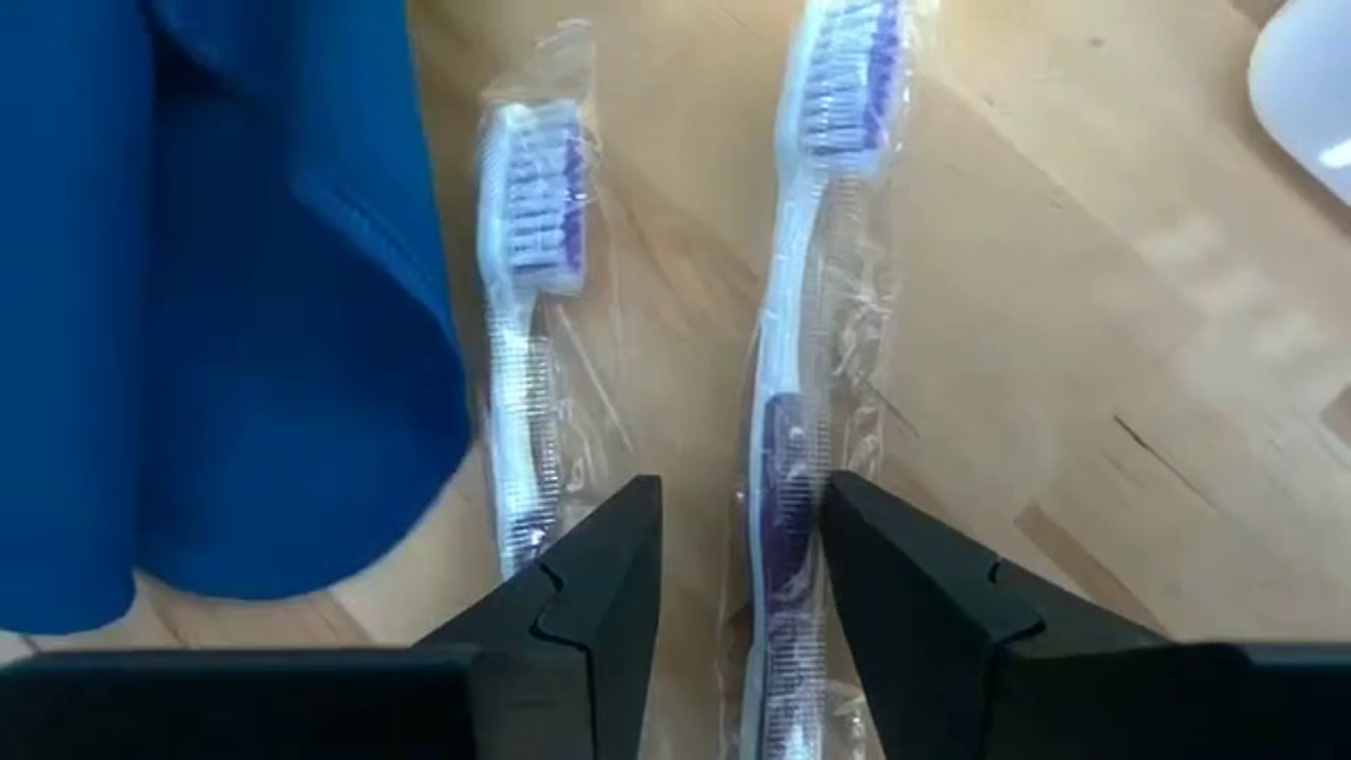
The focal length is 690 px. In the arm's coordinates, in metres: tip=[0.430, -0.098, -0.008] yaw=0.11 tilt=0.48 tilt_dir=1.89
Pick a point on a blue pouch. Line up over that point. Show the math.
Blue pouch: pixel (212, 296)
Going straight down, the gripper lands at: (755, 496)
Gap right in the picture ≈ -0.089 m
Gap up in the picture ≈ 0.033 m
Picture right, in the arm's axes = (cos(yaw), sin(yaw)) = (cos(0.11), sin(0.11)) = (0.994, 0.110)
Picture up, in the arm's axes = (-sin(yaw), cos(yaw)) = (-0.110, 0.994)
Move = gap right × picture right + gap up × picture up = -0.089 × (0.994, 0.110) + 0.033 × (-0.110, 0.994) = (-0.092, 0.023) m
Target = tip + move = (0.430, -0.098) + (-0.092, 0.023) = (0.338, -0.075) m
Distance to move = √((-0.092)² + 0.023²) = 0.095 m
Lined up already (within 0.02 m)? 0.095 ≥ 0.02, so no
